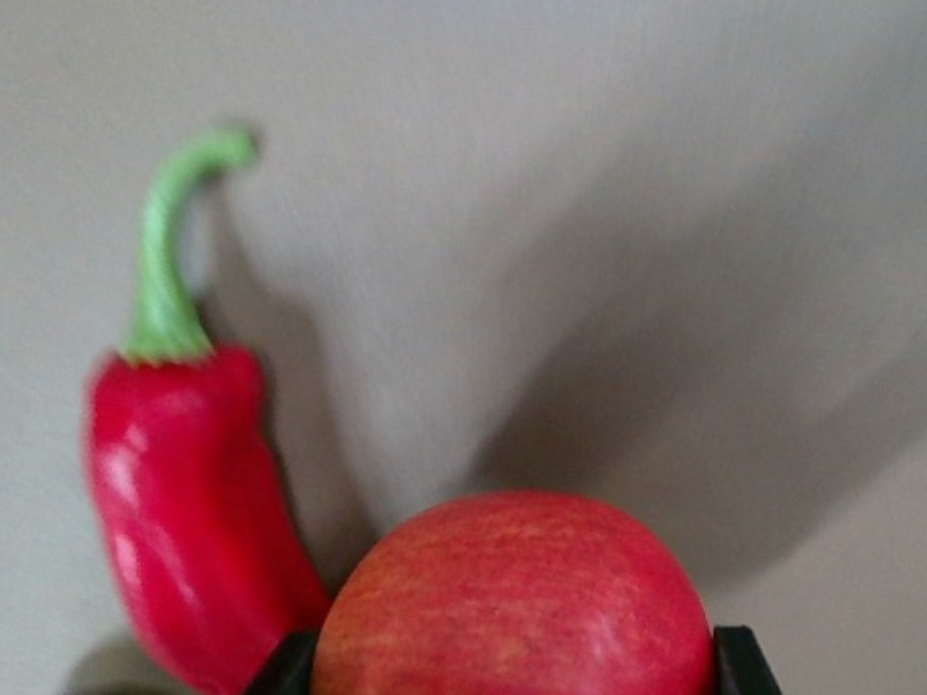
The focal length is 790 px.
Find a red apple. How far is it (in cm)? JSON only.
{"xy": [515, 689], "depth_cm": 12.1}
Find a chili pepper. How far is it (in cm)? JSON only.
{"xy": [216, 578], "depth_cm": 16.5}
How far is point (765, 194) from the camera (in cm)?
16.8
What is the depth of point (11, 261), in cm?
18.6
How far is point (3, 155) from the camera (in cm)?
17.7
